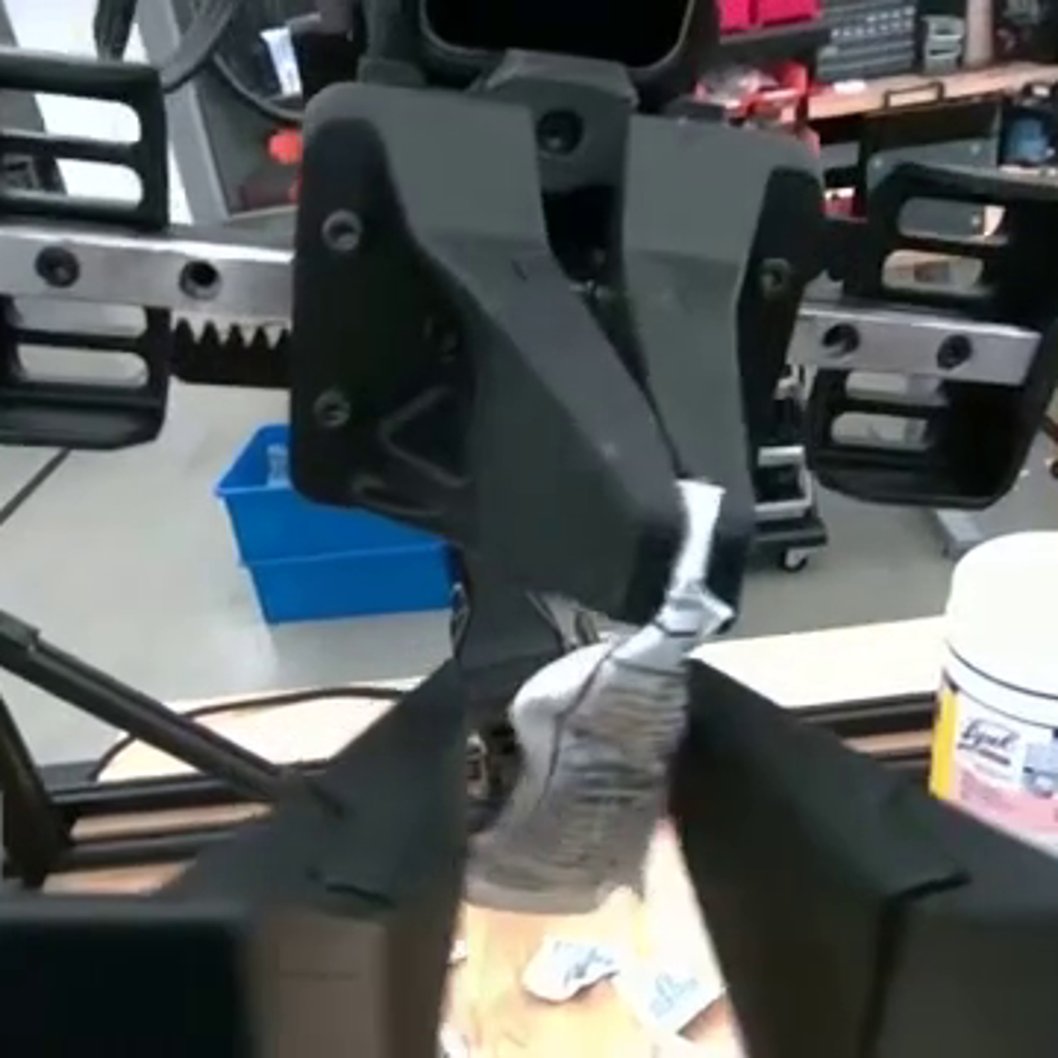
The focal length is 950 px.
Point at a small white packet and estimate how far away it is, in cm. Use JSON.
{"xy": [574, 965], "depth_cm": 57.1}
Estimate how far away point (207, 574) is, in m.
2.804
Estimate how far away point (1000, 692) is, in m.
0.476
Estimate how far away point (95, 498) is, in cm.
344.8
